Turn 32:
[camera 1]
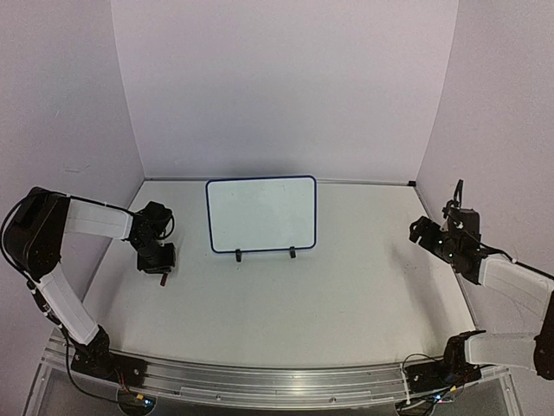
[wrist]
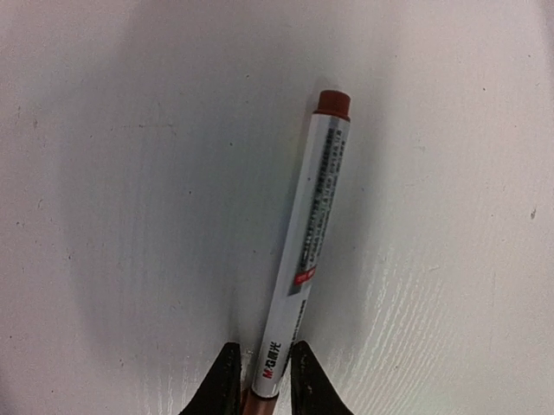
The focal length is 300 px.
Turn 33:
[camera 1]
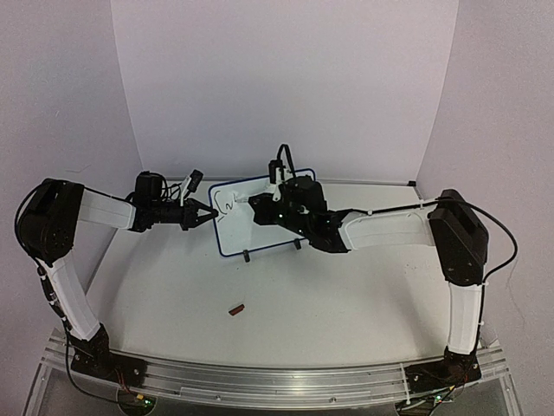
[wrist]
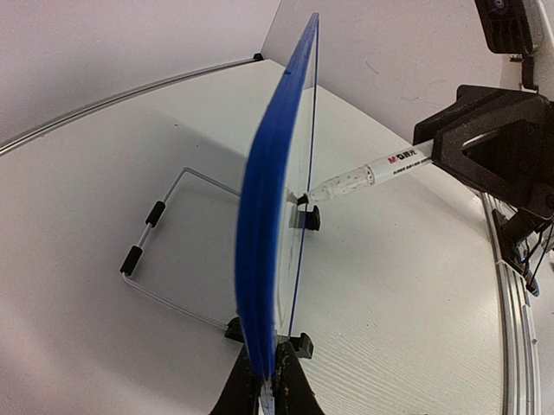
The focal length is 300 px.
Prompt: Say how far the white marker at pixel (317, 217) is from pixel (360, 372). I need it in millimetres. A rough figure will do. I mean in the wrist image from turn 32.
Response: Straight line: 71 millimetres.

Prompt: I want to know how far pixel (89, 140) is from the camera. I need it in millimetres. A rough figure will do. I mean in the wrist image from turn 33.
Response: It's about 323 millimetres away.

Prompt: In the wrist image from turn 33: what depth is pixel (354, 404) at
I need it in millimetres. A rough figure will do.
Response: The camera is 215 millimetres from pixel (354, 404).

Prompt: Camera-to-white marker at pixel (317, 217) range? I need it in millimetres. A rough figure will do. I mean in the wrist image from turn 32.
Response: Maybe 78 millimetres.

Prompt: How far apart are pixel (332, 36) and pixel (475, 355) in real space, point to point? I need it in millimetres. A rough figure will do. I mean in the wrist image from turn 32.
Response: Just about 148 millimetres.

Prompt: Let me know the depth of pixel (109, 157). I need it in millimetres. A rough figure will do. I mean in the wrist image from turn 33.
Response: I'd say 316 millimetres.

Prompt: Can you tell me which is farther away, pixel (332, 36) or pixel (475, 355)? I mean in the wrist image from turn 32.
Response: pixel (475, 355)

